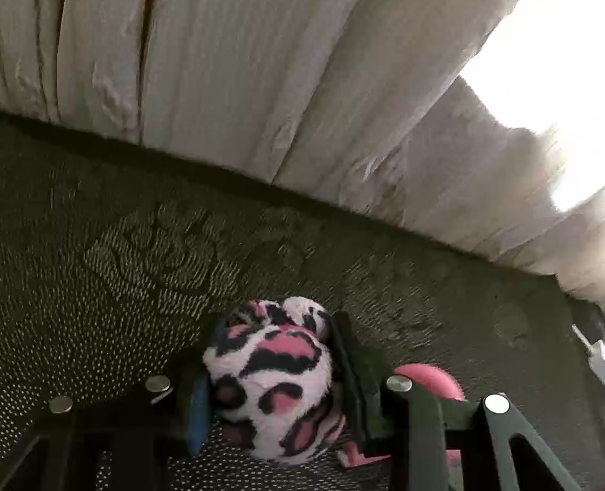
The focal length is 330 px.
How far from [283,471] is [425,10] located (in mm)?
265

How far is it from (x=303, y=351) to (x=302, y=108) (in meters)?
0.181

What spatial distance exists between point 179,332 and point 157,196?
0.104 metres

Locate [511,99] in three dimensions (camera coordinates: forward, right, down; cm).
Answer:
(21.6, 17.6, -11.7)

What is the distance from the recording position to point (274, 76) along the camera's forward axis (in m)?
0.201

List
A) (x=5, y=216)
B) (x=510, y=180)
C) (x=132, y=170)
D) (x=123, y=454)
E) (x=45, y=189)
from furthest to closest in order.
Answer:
(x=510, y=180) > (x=132, y=170) > (x=45, y=189) > (x=5, y=216) > (x=123, y=454)

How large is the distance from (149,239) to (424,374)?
17.5 cm

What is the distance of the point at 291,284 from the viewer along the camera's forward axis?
0.218m

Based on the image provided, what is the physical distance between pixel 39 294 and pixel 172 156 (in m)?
0.159

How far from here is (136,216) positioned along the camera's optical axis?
0.197 m

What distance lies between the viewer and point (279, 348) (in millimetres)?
90

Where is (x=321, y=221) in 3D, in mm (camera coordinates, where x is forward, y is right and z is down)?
(278, 16, -20)

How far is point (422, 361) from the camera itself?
21.9 cm

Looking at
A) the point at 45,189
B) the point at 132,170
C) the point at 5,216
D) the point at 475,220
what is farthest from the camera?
the point at 475,220

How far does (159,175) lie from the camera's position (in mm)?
232

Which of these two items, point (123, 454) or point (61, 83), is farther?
point (61, 83)

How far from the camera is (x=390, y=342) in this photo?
21.9 cm

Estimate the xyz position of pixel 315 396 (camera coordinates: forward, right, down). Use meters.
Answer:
(0.084, 0.004, 0.041)

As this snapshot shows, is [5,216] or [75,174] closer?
[5,216]

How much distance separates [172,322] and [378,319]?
13.9 cm

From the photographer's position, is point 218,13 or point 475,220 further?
point 475,220

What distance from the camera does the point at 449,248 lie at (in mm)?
338

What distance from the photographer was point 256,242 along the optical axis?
9.05 inches
